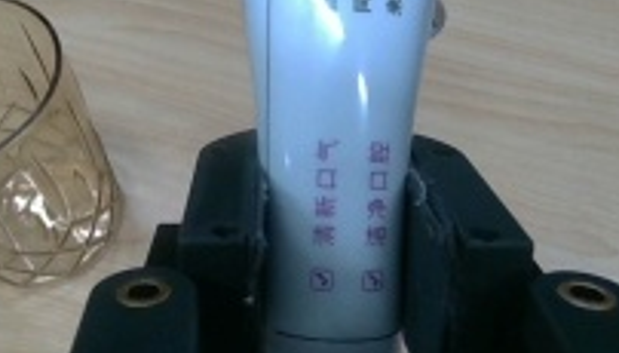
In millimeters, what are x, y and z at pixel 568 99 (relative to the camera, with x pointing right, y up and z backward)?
(125, 37, -332)

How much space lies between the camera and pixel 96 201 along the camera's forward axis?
0.867 ft

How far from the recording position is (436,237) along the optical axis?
0.081 m

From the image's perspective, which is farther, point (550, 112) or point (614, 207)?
point (550, 112)

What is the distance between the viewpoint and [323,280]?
0.090 metres

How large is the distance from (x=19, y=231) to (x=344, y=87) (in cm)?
19.1

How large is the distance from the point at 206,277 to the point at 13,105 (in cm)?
24.2

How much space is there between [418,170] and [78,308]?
22.0cm

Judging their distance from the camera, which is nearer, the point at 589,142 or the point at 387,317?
the point at 387,317

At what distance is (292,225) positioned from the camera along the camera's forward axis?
90 mm

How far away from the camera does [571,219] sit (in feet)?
0.974

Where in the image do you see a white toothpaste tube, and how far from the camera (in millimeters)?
(341, 50), 84 millimeters

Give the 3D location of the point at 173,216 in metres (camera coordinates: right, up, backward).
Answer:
(-0.062, -0.018, -0.297)

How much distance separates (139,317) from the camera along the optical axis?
6.6cm

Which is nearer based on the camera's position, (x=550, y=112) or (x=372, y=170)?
(x=372, y=170)

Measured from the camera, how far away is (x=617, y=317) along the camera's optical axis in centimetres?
6.9

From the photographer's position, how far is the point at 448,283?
3.07 inches

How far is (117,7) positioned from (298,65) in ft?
1.031
